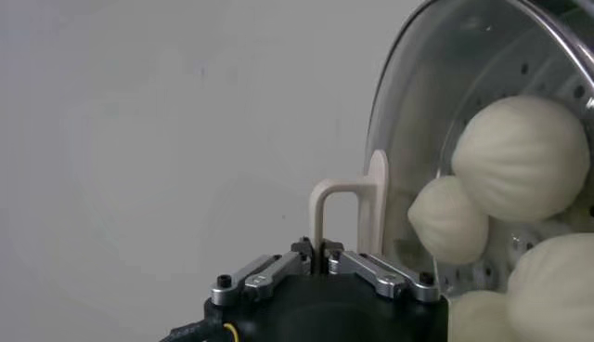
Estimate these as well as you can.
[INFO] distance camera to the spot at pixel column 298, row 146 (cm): 49.0
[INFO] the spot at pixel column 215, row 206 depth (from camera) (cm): 50.2
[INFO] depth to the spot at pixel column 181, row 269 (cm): 51.9
